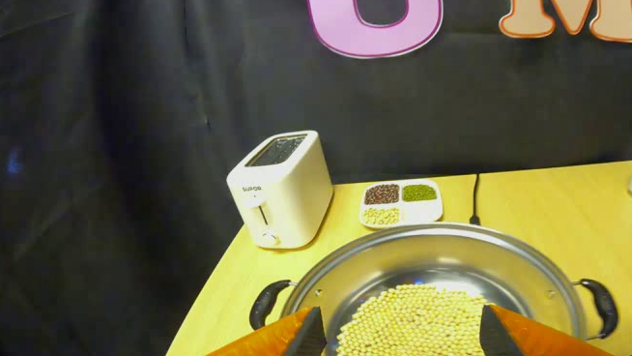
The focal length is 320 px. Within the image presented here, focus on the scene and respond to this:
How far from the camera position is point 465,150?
1.988 ft

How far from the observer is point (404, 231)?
1.067 ft

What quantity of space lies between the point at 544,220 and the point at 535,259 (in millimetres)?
230

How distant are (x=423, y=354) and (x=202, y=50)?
764 mm

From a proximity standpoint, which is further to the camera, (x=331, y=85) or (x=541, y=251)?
(x=331, y=85)

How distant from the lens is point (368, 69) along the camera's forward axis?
0.568 meters

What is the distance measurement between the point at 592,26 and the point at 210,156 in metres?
0.934

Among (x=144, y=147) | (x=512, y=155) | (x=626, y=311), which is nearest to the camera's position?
(x=626, y=311)

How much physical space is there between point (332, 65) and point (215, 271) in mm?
501

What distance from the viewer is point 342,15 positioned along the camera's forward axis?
51.8 cm

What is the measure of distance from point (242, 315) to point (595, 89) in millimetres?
817

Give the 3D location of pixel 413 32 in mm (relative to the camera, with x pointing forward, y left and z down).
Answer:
(495, -163, -310)

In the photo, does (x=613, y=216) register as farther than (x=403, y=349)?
Yes

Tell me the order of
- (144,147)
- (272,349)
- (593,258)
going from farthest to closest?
(144,147) → (593,258) → (272,349)

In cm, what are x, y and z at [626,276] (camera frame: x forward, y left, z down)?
(24.1, -41.4, 16.2)

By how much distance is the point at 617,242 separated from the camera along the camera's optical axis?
0.982 ft

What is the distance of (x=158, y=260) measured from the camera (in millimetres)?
701

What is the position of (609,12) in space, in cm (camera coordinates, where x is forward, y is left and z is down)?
(30.2, -52.6, -38.5)

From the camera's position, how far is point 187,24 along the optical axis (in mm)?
616

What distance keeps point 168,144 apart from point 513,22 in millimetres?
796

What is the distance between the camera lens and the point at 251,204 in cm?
49.1

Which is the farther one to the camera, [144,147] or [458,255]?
[144,147]

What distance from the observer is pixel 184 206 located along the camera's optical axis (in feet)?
2.479
